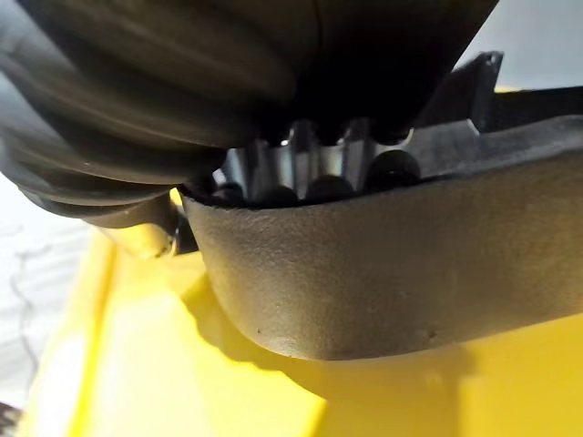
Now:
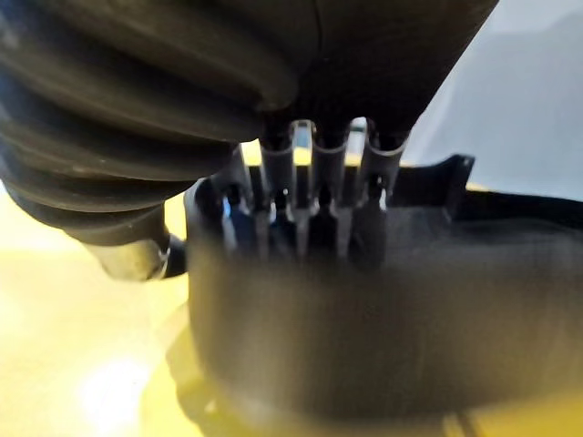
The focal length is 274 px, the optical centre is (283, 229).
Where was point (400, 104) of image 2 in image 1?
on the gripper
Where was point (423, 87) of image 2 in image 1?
on the gripper
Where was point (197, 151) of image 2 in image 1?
on the gripper
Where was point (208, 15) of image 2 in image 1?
on the gripper
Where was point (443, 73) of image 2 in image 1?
on the gripper
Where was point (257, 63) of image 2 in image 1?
on the gripper
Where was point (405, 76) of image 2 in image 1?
on the gripper
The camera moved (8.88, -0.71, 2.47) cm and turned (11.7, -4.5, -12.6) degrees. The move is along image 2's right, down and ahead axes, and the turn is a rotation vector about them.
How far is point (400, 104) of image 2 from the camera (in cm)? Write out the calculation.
Same point in image 1: it moves with the camera, so can't triangulate
Depth by eye ≈ 7.4 cm
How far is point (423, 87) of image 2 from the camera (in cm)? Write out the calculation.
Same point in image 1: it moves with the camera, so can't triangulate
Depth by eye ≈ 6.6 cm
